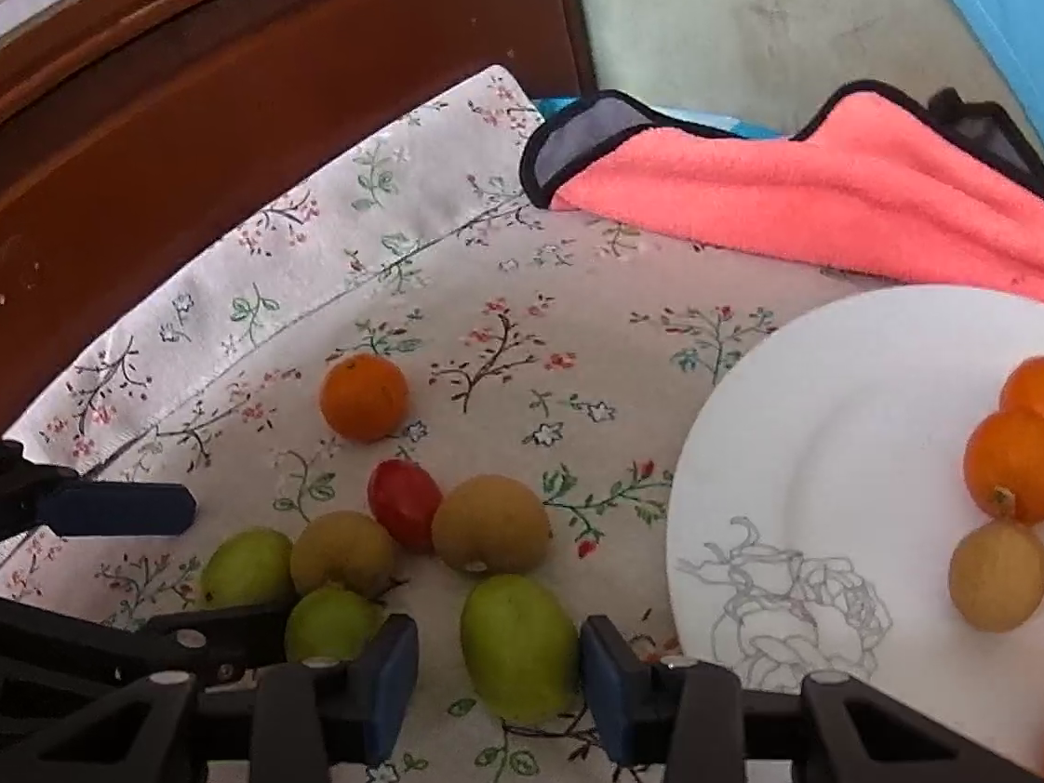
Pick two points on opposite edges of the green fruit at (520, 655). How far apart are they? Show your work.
Actual span ≈ 3.4 cm
Edges: (512, 574), (528, 722)
Span in the image = √((528 − 512)² + (722 − 574)²) = 149 px
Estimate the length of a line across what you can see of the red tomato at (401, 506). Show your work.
Actual span ≈ 2.4 cm
Edges: (395, 541), (410, 461)
Span in the image = √((410 − 395)² + (541 − 461)²) = 81 px
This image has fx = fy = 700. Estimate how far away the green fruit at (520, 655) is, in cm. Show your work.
Depth = focal length × actual span / span in the image = 700 × 3.4 / 149 = 16.0 cm
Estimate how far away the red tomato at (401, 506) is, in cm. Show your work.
Depth = focal length × actual span / span in the image = 700 × 2.4 / 81 = 20.7 cm
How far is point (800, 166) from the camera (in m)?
0.23
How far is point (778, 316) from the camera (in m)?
0.23
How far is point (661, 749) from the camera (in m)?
0.09
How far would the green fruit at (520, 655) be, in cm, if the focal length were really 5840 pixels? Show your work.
Depth = focal length × actual span / span in the image = 5840 × 3.4 / 149 = 133.3 cm
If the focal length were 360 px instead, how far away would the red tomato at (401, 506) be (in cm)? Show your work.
Depth = focal length × actual span / span in the image = 360 × 2.4 / 81 = 10.7 cm
